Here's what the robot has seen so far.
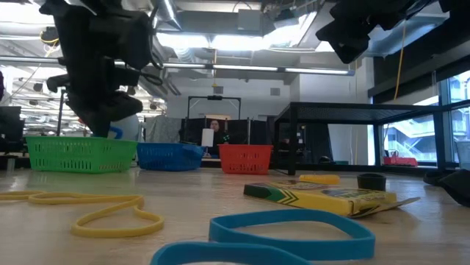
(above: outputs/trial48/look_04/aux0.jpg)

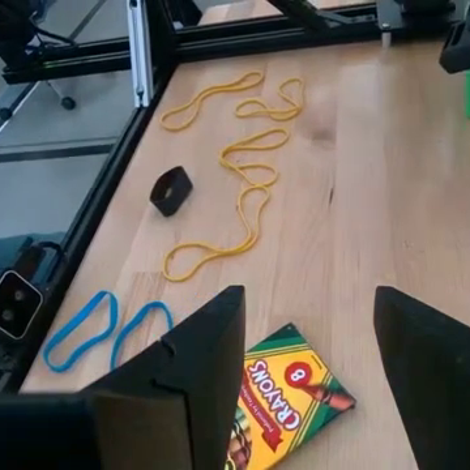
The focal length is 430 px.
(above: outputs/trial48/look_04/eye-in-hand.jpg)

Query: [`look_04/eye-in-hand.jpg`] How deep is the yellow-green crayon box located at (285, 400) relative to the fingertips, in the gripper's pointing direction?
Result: 120 millimeters
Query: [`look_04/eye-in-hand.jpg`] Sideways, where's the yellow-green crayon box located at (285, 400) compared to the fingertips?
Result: 5 millimeters to the left
